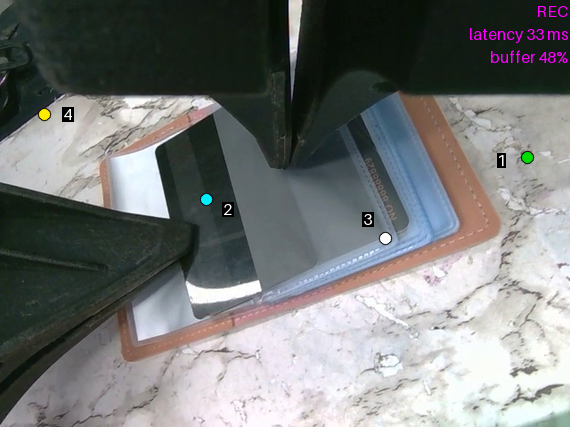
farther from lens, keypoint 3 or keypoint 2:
keypoint 2
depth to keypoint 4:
250 millimeters
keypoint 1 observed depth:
130 millimeters
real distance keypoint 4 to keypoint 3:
239 millimeters
